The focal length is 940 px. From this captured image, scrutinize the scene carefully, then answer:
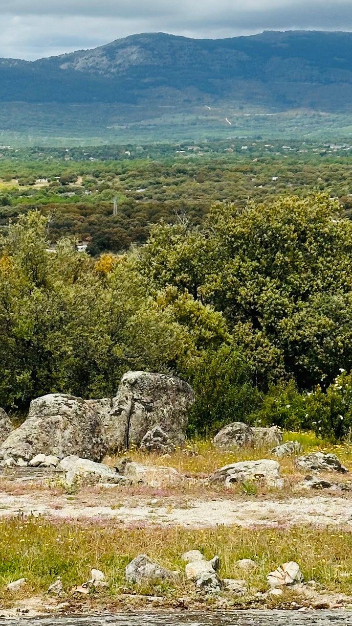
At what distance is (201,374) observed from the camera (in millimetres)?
32962

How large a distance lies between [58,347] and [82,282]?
414 centimetres

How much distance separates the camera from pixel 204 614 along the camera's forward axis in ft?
33.1

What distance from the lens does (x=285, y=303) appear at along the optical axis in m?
40.8

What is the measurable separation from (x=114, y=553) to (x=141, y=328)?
2163 cm

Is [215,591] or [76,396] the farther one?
[76,396]

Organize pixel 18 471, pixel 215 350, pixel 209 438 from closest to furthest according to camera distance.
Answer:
pixel 18 471, pixel 209 438, pixel 215 350

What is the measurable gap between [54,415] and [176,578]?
47.9 feet

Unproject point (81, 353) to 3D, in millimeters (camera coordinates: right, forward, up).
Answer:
(-3392, 33749, -1446)

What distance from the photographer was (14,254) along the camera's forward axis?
3526 cm

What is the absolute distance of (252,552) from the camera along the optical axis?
43.3ft

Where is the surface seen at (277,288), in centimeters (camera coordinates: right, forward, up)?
(443, 4147, 107)

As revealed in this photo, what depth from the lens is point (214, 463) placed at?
24.6 m

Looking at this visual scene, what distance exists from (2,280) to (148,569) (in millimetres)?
22728

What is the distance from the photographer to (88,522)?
15620 millimetres

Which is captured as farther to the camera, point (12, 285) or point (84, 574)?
point (12, 285)

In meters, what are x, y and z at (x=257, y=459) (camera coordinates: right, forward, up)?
(2.09, 23.98, -3.74)

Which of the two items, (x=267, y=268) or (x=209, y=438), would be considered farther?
(x=267, y=268)

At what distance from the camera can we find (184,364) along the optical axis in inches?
1362

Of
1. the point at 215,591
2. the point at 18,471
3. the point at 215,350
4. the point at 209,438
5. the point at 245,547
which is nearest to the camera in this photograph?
the point at 215,591

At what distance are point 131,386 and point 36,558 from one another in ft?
53.6

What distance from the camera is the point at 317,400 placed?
30.9 metres

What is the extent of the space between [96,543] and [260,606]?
338 centimetres
